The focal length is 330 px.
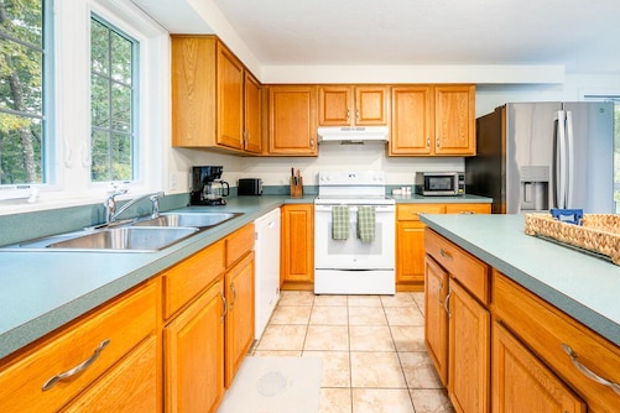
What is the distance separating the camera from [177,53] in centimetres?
223

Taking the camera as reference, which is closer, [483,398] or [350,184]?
[483,398]

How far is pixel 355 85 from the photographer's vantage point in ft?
10.7

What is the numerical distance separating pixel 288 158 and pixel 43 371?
10.4 ft

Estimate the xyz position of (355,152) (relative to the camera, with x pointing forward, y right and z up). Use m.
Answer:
(3.60, 0.53, 0.60)

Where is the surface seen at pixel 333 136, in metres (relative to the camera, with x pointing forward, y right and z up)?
(3.22, 0.25, 0.70)

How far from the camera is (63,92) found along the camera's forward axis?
60.2 inches

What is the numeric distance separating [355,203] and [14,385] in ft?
8.36

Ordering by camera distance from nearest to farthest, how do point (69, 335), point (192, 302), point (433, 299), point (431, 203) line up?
point (69, 335) < point (192, 302) < point (433, 299) < point (431, 203)

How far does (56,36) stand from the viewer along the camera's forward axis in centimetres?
151

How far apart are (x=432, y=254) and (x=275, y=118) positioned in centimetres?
231

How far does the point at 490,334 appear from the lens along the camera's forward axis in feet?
3.39

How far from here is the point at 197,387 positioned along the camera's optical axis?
130 centimetres

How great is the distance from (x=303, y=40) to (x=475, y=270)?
2368mm

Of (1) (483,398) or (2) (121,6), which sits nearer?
(1) (483,398)

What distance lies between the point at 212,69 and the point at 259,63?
1202 mm

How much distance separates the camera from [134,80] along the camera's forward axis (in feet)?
6.93

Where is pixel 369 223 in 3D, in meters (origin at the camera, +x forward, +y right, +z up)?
(2.89, 0.54, -0.14)

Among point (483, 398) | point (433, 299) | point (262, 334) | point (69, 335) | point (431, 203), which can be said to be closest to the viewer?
point (69, 335)

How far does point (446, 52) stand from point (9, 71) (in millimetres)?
2967

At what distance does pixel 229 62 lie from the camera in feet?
8.06

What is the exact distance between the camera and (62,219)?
1442 millimetres

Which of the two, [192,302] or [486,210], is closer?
[192,302]
